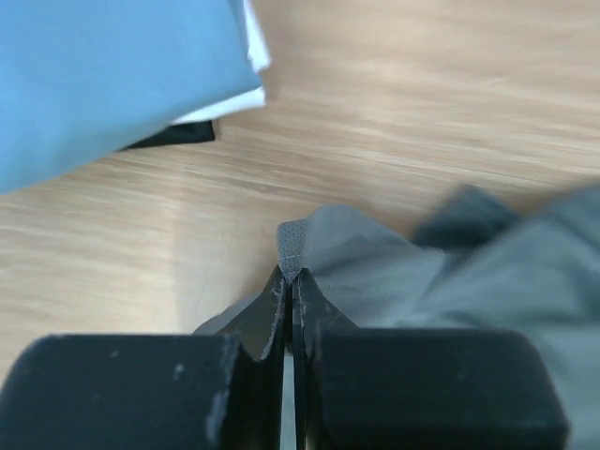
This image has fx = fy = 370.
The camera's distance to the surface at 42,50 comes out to twenty-four centimetres.
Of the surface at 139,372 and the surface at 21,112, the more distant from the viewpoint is the surface at 21,112.
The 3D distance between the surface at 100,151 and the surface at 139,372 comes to twenty-seven centimetres.
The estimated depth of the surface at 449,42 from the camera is twenty-nine centimetres.
